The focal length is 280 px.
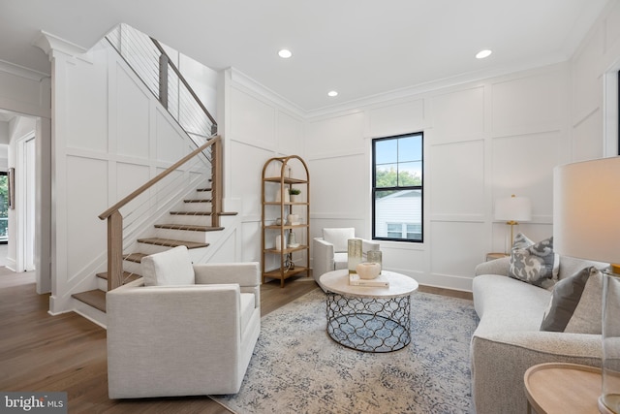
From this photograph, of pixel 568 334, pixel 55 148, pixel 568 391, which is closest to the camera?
pixel 568 391

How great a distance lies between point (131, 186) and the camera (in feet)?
11.6

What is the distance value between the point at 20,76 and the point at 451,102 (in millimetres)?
5308

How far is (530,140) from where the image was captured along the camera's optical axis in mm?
3250

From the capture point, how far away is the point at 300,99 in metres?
4.38

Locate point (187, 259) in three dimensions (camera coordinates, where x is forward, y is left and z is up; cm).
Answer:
(215, 94, -40)

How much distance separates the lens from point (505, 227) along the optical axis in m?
3.38

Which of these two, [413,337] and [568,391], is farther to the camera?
[413,337]

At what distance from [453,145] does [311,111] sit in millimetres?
2374

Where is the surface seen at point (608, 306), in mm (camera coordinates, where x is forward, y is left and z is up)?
(812, -867, -290)

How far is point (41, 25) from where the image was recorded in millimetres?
2576

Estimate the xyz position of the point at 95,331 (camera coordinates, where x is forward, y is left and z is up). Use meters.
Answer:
(2.46, 1.89, -1.09)

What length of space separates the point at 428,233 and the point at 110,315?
360 cm

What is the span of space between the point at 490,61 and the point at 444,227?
2.05 metres

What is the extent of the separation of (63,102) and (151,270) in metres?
2.46

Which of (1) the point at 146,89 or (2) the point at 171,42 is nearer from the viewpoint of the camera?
(2) the point at 171,42

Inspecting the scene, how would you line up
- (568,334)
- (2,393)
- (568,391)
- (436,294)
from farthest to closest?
(436,294) > (2,393) > (568,334) > (568,391)

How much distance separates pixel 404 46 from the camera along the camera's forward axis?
2.93 meters

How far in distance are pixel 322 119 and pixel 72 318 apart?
4.19 metres

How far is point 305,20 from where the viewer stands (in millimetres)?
2547

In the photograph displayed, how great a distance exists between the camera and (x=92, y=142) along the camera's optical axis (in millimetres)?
3137

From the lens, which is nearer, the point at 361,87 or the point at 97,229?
the point at 97,229

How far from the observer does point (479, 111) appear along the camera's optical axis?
3.55 m
